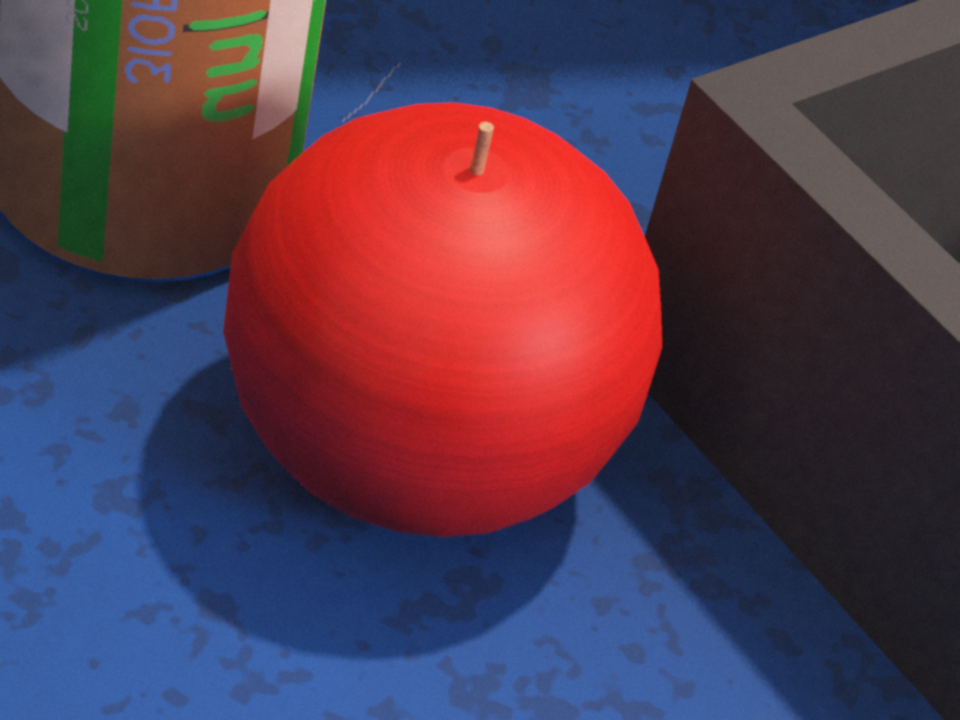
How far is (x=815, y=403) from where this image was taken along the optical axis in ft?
1.48

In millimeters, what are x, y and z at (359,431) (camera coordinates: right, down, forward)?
(-21, 12, 416)

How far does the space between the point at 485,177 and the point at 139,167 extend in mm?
82

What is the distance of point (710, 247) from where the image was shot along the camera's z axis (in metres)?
0.46

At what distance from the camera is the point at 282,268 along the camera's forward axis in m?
0.42

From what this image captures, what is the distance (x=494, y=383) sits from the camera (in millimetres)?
411

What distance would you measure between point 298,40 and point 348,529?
95 millimetres

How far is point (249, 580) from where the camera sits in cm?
44.6

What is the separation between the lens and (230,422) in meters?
0.47

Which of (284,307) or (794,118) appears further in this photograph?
(794,118)

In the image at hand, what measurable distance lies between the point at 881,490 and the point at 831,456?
1.3 cm

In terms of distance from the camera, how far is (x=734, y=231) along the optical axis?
0.46 m

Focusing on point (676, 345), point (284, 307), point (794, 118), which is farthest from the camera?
point (676, 345)

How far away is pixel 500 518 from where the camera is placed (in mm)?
434

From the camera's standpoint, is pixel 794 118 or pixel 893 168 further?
pixel 893 168

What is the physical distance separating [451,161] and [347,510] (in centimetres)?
6.8

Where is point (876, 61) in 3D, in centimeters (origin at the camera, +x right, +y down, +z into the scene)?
(7.7, -5.8, 46.4)

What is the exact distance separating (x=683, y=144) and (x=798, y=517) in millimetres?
76

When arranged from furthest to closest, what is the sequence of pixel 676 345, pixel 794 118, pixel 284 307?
pixel 676 345
pixel 794 118
pixel 284 307

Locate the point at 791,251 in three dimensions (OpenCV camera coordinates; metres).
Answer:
(0.058, -0.020, 0.443)

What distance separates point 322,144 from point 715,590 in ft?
0.38

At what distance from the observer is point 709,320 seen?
47.1cm
